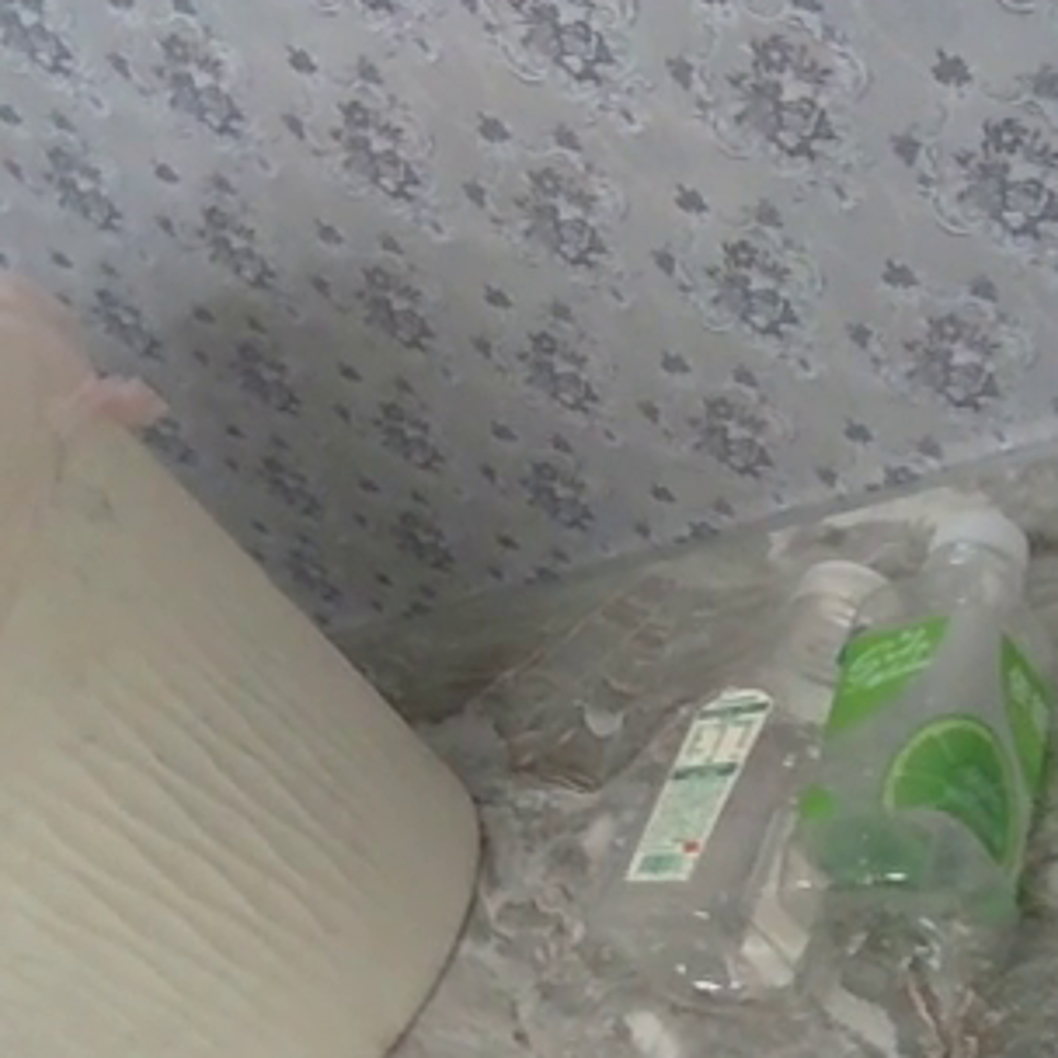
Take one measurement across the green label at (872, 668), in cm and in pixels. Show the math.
True size ~ 3.9 cm
Edge pixels: (830, 711), (921, 620)
Size in the image = sqrt((921 - 830)**2 + (711 - 620)**2) = 129 px
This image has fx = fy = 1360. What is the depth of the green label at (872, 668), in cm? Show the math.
Distance from the camera = focal length * true size / size in the image = 1360 * 3.9 / 129 = 41.1 cm
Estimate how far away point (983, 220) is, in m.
0.496
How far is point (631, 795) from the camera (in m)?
0.558
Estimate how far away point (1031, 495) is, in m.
0.518
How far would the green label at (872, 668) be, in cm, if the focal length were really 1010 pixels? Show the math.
Distance from the camera = focal length * true size / size in the image = 1010 * 3.9 / 129 = 30.5 cm
